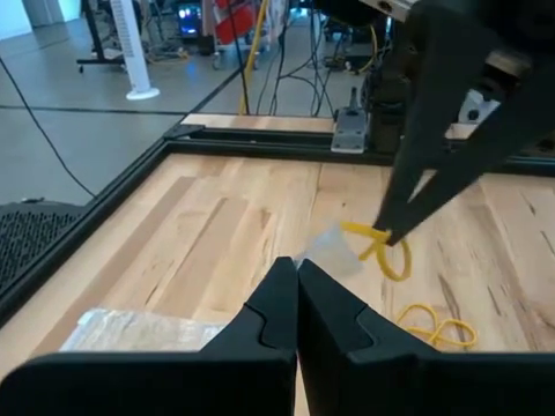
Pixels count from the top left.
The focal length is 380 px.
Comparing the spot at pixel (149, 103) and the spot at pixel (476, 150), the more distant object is the spot at pixel (149, 103).
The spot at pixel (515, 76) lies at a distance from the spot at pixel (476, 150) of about 0.030 m.
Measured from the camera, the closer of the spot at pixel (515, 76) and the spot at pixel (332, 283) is the spot at pixel (332, 283).
